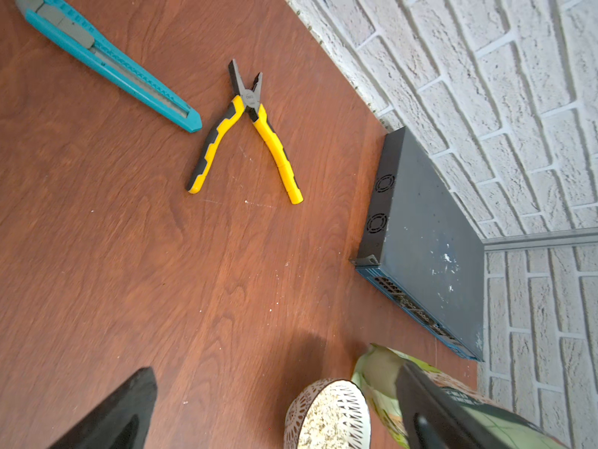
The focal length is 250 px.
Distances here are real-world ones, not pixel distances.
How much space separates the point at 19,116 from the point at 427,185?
58.5cm

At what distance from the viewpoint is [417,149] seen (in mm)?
525

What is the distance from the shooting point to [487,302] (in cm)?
78.4

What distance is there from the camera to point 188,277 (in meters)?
0.236

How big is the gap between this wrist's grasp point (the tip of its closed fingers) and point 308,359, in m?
0.254

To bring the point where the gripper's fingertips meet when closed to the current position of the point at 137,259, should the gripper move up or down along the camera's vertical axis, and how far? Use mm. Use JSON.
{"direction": "up", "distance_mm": 24}

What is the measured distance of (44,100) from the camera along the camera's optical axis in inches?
7.18

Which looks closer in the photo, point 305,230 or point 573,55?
point 305,230

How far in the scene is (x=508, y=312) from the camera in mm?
745

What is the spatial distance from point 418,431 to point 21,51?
32.7cm

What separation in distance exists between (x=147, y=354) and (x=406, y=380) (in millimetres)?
210

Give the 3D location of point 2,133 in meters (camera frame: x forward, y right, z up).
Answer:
(0.164, -0.213, 0.062)

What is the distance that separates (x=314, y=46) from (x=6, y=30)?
1.239 feet

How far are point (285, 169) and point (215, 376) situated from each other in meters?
0.234

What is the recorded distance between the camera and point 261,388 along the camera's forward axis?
271mm

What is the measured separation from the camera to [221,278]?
259mm

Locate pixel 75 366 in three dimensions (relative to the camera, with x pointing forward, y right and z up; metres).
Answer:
(0.172, -0.168, -0.099)

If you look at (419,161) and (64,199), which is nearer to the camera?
(64,199)

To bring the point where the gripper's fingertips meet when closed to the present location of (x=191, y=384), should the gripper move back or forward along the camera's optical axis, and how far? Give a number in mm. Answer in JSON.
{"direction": "forward", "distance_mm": 130}

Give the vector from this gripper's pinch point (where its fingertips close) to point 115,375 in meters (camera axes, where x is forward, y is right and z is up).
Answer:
(0.093, -0.139, -0.061)

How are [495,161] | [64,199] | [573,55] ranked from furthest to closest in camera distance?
[495,161] > [573,55] > [64,199]

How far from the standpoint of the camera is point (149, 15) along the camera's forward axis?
24.8 centimetres

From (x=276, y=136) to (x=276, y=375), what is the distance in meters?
0.270

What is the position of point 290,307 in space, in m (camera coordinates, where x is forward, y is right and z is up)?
(0.315, -0.011, -0.098)

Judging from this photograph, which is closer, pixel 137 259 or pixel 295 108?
pixel 137 259

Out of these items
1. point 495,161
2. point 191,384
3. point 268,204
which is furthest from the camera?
point 495,161

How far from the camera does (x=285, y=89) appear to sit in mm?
366
